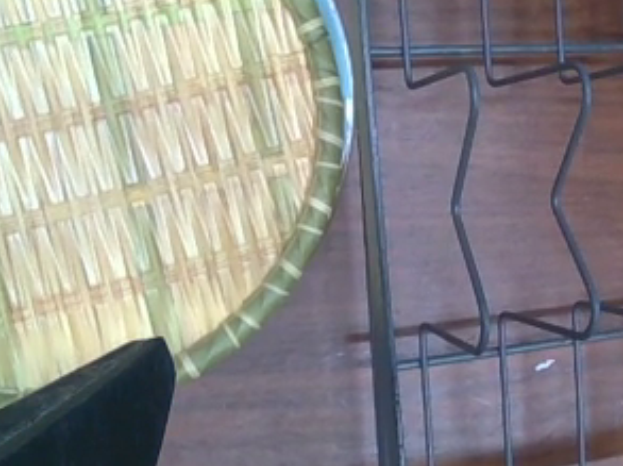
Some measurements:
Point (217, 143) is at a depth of 275 mm.
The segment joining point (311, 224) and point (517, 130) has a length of 97 mm.
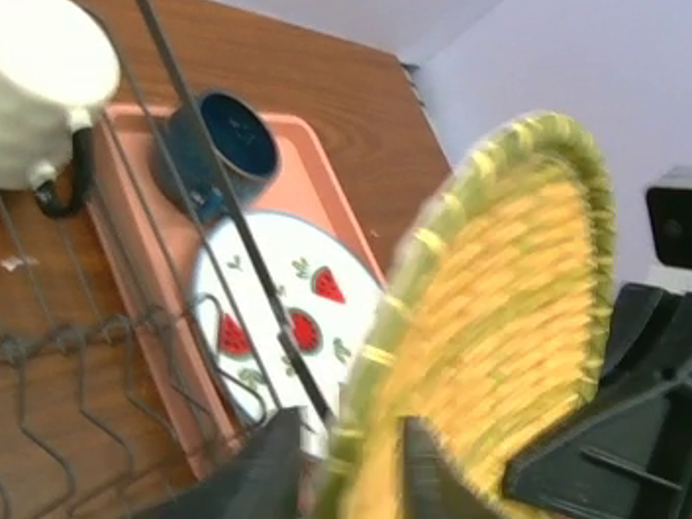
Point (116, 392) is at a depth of 479 mm.
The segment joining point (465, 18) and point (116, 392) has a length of 701 mm.
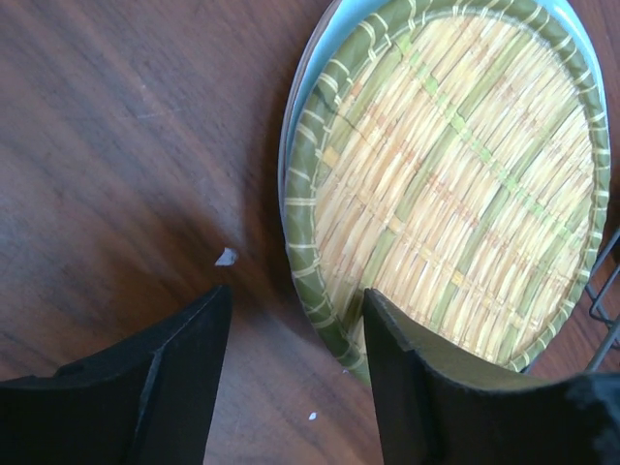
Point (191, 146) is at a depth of 140 mm.
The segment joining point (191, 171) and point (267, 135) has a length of 34 mm.
